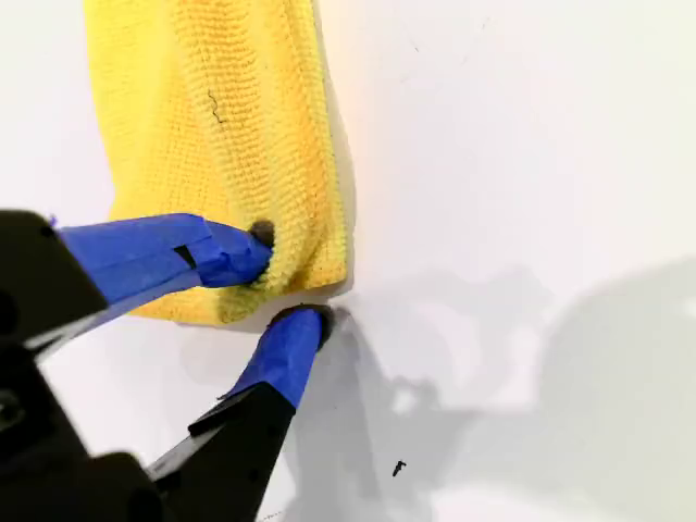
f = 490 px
the spot at pixel [448, 320] z-depth: 0.148 m
the spot at pixel [363, 309] depth estimate: 0.160 m
estimated depth of the spot at pixel [597, 462]: 0.130 m
d(the spot at pixel [363, 309], the spot at pixel [518, 473]): 0.066 m
camera depth of the spot at pixel [518, 473]: 0.143 m
spatial distance the spot at pixel [607, 74] to the spot at pixel [597, 462]: 0.099 m
